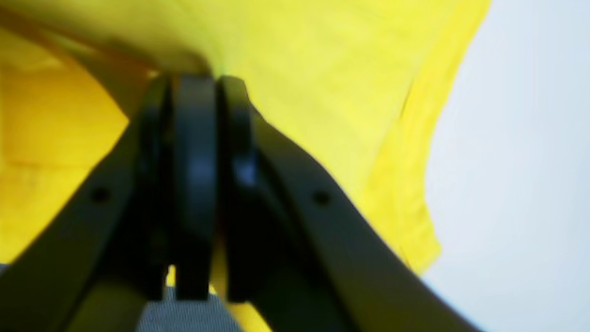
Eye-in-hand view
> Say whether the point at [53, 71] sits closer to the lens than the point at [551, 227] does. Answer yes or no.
yes
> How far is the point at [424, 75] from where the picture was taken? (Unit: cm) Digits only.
19.8
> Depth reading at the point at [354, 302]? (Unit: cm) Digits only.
6.5
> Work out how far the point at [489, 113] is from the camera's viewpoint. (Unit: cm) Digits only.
23.3
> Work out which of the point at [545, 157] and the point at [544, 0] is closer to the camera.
point at [544, 0]
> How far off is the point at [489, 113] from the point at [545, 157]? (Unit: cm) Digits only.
4.1
